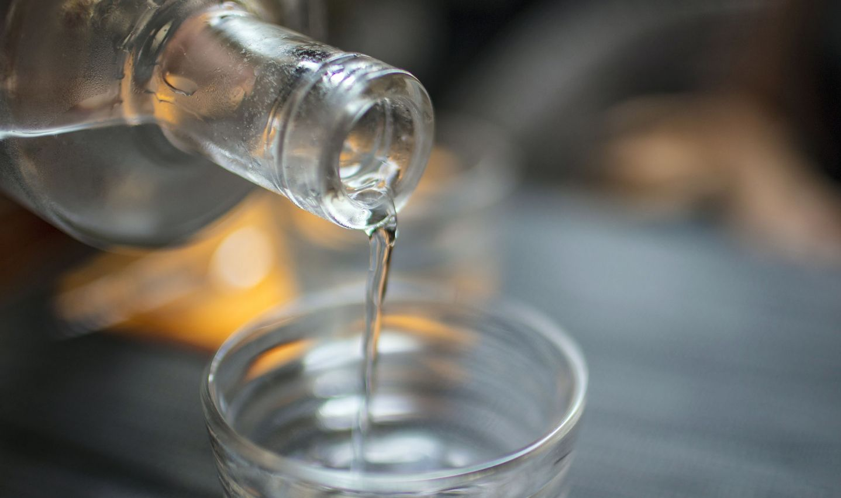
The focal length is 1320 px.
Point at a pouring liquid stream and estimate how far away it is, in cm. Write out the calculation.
Position in the image: (374, 331)
Edges: (355, 470), (393, 215)
Span in the image = sqrt((393 - 355)^2 + (470 - 215)^2) = 258 px
Physical span ≈ 5.0 cm
Depth = focal length * physical span / span in the image = 1320 * 5.0 / 258 = 25.6 cm
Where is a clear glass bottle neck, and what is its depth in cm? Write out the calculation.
Position in the image: (293, 114)
Edges: (155, 53), (422, 169)
Span in the image = sqrt((422 - 155)^2 + (169 - 53)^2) = 291 px
Physical span ≈ 5.0 cm
Depth = focal length * physical span / span in the image = 1320 * 5.0 / 291 = 22.7 cm
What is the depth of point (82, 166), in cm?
24.4
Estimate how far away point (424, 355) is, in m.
0.277
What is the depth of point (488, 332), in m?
0.270
